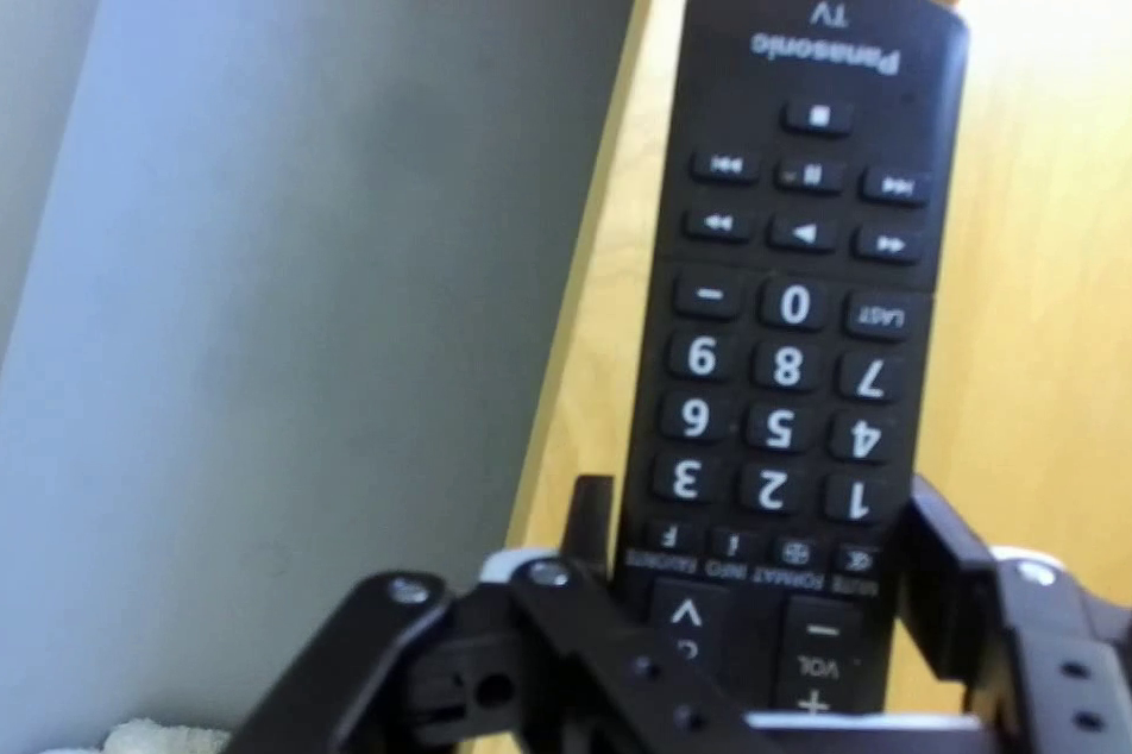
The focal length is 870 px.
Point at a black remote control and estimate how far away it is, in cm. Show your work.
Position in the image: (818, 81)
Opposite edges: (645, 328), (923, 364)
Apparent span = sqrt((923 - 645)^2 + (364 - 328)^2) = 280 px
Actual span: about 4.6 cm
Depth = focal length * actual span / apparent span = 870 * 4.6 / 280 = 14.3 cm
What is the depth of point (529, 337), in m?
0.505
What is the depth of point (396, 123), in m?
0.476
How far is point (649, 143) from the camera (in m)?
0.266
